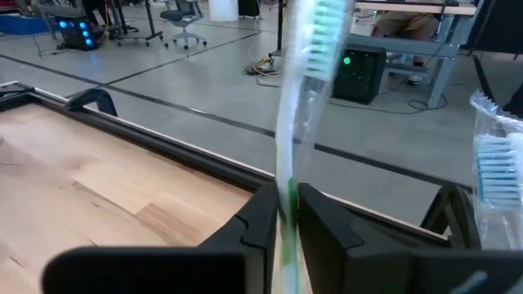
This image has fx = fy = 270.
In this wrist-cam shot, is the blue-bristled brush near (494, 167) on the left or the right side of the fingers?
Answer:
I'm going with right.
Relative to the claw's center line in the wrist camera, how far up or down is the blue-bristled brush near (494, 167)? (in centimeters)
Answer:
1.0 cm up in the wrist view.
